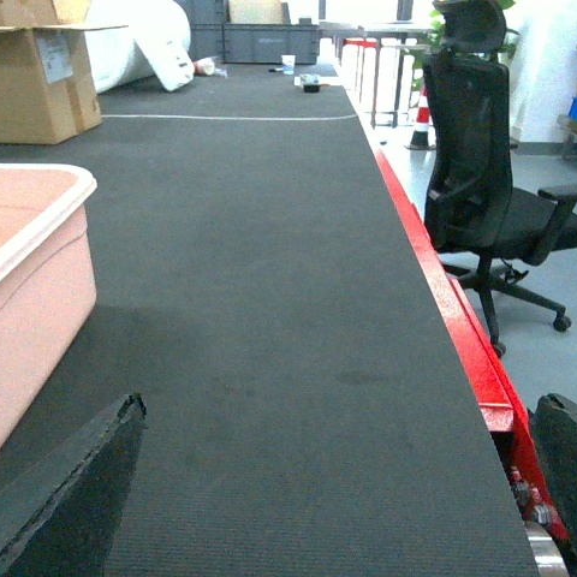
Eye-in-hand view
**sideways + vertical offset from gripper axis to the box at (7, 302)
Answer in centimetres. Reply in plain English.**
To line the gripper up with the box at (7, 302) in its own frame, it should move 21.4 cm left and 10.3 cm down.

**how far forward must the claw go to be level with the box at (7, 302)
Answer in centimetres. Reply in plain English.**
The remaining forward travel before the fingers are even with the box at (7, 302) is 21.6 cm.

